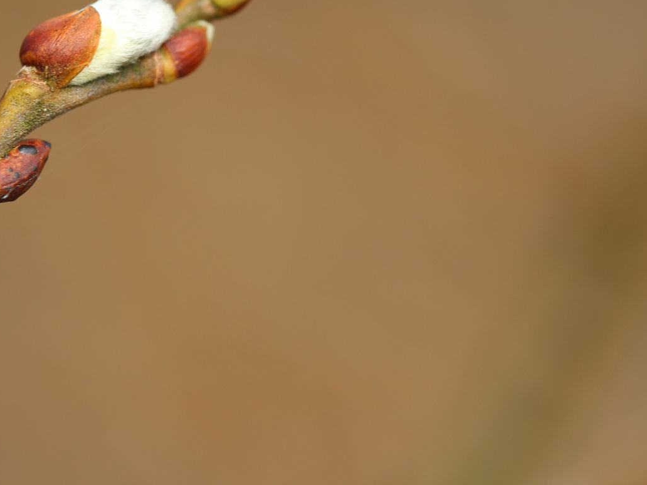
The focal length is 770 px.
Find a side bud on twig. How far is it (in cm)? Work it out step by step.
Pixel: (98, 39)
Edge pixels: (23, 63), (173, 10)
Size in the image = √((173 − 23)² + (63 − 10)²) = 159 px
Actual size ≈ 1.4 cm
Distance = focal length × actual size / size in the image = 770 × 1.4 / 159 = 6.8 cm
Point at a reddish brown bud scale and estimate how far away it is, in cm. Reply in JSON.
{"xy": [63, 46], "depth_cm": 6.8}
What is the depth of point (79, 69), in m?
0.07
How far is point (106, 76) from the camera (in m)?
0.07
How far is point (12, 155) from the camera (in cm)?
6.7
